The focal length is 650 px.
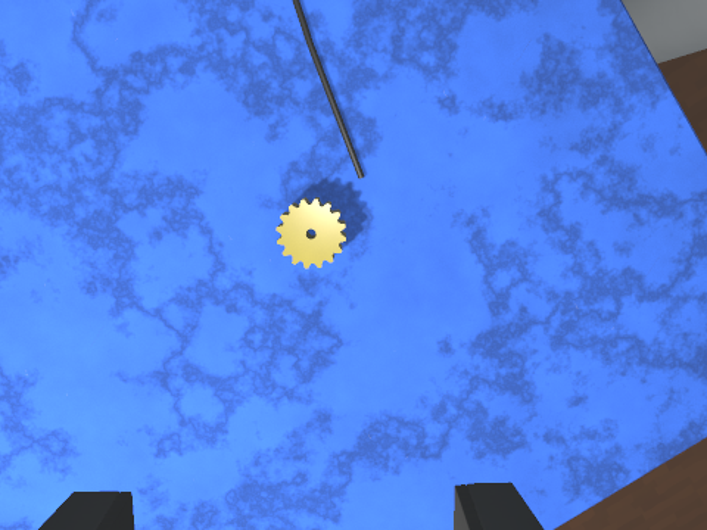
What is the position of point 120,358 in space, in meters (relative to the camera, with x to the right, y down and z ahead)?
(-0.152, 0.061, 0.425)

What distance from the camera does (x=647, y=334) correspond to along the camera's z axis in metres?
0.43

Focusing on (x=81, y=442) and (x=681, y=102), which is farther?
(x=681, y=102)

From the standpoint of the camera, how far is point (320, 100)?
0.40 m

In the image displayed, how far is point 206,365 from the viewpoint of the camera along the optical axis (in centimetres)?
42.6

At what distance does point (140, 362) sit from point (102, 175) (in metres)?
0.12

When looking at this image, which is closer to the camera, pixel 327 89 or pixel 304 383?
pixel 327 89

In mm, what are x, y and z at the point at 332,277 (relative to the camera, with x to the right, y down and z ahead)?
(-14, 8, 418)

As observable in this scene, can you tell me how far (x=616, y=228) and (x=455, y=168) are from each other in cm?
11.1

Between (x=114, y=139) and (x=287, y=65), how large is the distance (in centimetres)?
11.6

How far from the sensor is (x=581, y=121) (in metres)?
0.40

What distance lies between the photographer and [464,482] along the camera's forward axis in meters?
0.44

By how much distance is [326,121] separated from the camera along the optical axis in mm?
402

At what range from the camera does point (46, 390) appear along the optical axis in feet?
1.41

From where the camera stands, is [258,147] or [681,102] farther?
[681,102]

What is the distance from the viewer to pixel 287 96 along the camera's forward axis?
0.40 m

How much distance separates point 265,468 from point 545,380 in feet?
0.65
